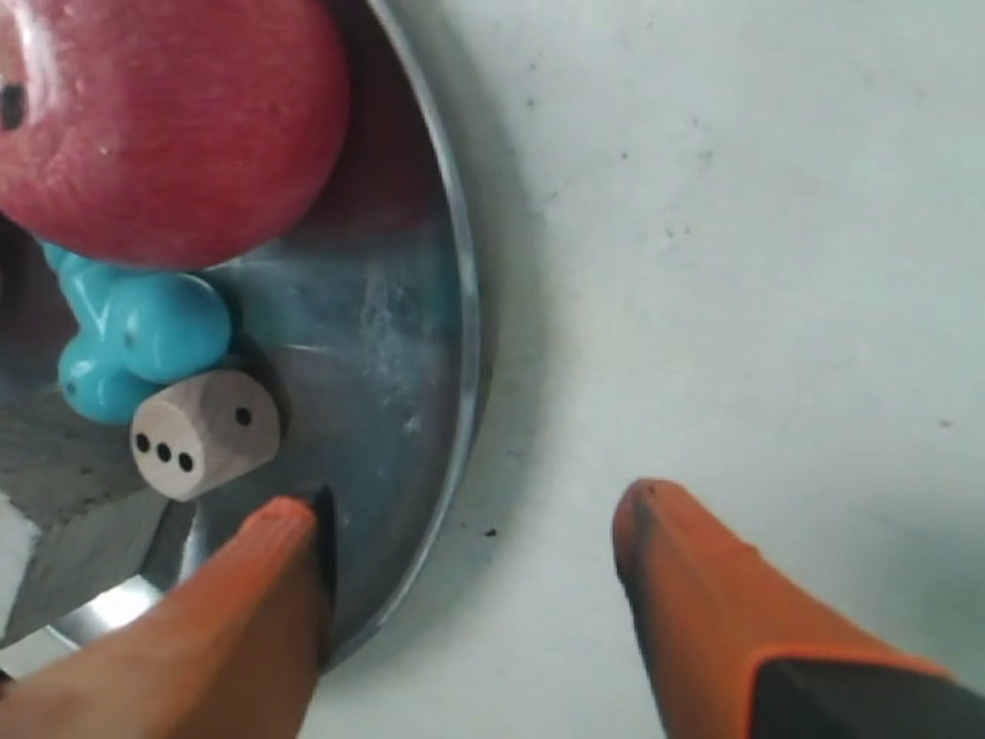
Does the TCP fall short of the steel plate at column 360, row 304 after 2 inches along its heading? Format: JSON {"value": true}
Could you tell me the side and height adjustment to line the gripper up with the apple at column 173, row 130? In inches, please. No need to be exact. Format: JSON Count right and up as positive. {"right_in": -2, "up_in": 2}
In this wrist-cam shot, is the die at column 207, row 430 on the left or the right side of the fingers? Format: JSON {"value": "left"}
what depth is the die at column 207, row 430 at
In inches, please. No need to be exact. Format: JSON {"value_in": 8}
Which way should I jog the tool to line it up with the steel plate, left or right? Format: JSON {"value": "left"}
